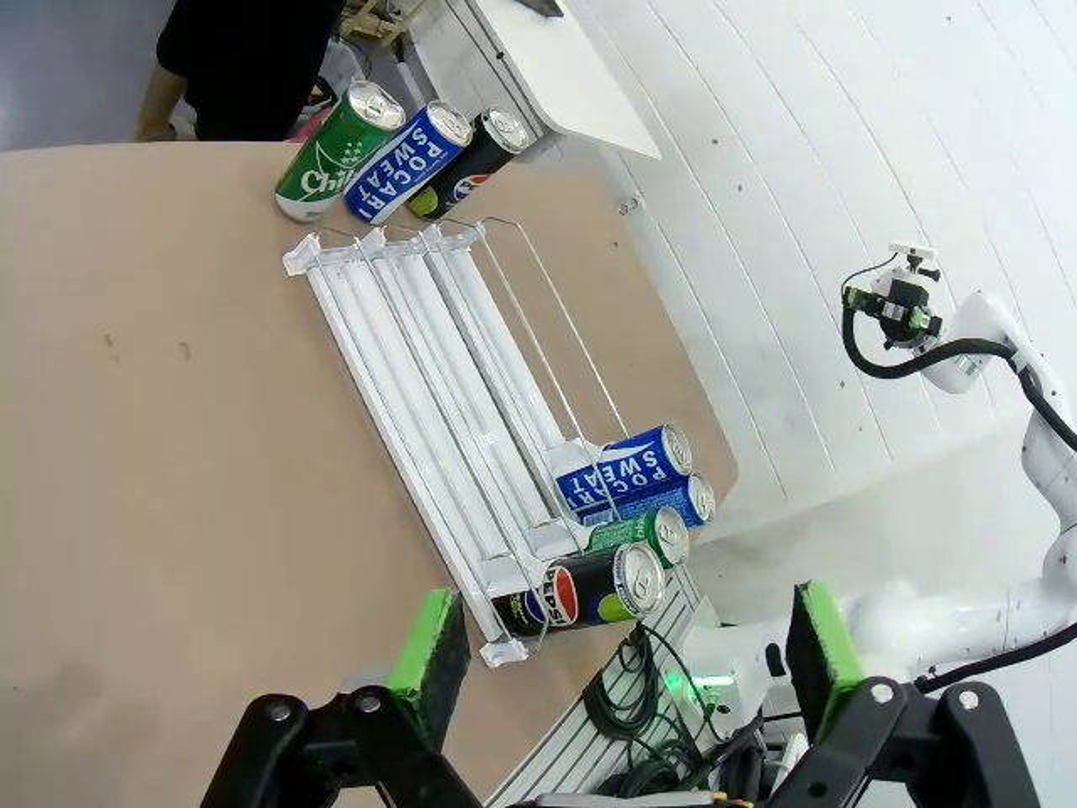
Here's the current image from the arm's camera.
Operator: Is the measured width of the blue can at (652, 458) above 4.9 inches?
Robot: no
Operator: right or left: where does the rack at (480, 450) have to go to get to the green can at (660, 529)?
Robot: right
Operator: To bring the blue can at (652, 458) to the rack at (480, 450), should the robot move it toward the left or the right side of the image?
Robot: left
